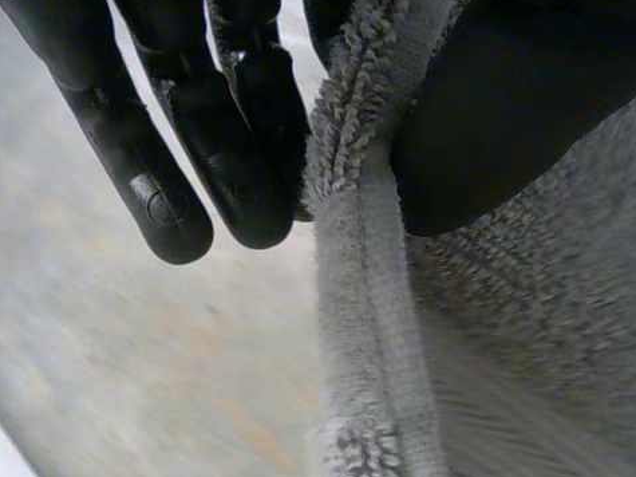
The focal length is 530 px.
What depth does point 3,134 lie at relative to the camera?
908mm

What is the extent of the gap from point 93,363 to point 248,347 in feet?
0.74

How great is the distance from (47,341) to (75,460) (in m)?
0.17

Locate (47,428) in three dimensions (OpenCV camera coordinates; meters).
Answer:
(-0.350, 0.246, 0.670)

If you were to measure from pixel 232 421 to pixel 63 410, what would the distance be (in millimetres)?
246

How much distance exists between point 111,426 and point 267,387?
213 mm

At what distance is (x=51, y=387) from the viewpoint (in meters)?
0.69

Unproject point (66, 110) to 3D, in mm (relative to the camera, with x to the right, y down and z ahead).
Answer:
(-418, -212, 876)

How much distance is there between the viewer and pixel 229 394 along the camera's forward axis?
603 mm

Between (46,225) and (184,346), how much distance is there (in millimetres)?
329

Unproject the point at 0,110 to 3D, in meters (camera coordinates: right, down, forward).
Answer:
(-0.562, -0.227, 0.934)

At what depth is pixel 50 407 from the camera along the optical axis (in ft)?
2.23

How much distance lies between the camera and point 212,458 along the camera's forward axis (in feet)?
1.91

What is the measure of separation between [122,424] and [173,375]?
8.8 cm

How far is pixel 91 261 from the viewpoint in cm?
74.3

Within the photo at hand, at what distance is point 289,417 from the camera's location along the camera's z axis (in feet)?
1.87

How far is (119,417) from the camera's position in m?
0.64

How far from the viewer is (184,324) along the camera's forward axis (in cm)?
65.6
